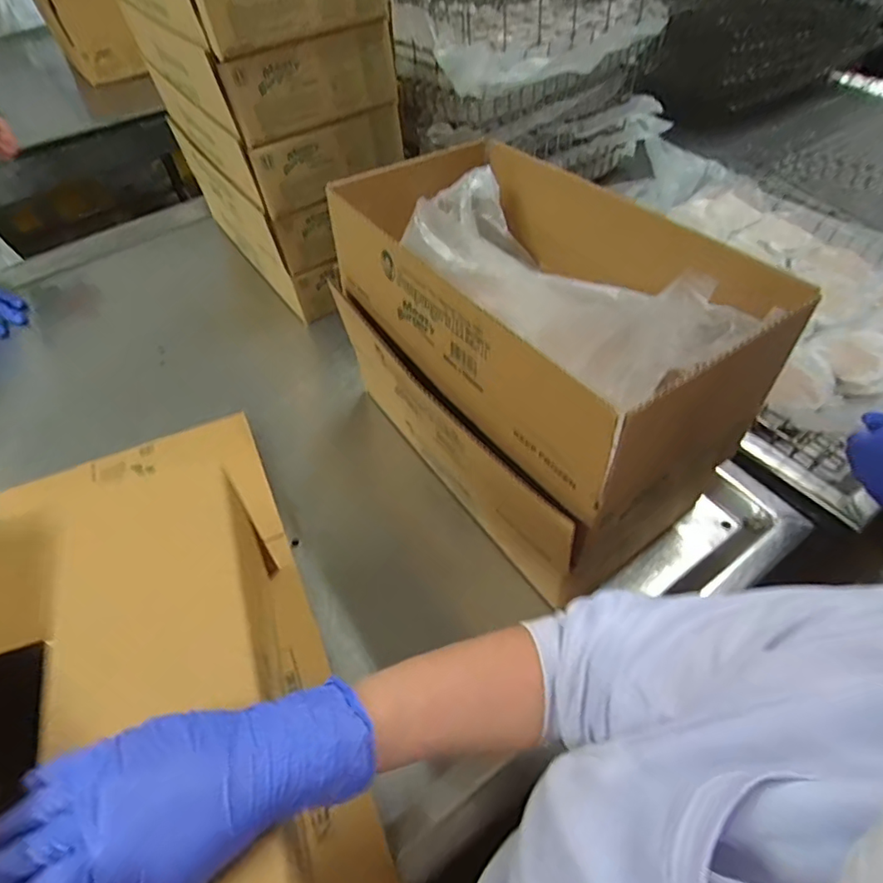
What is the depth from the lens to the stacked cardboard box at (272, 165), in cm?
78.6
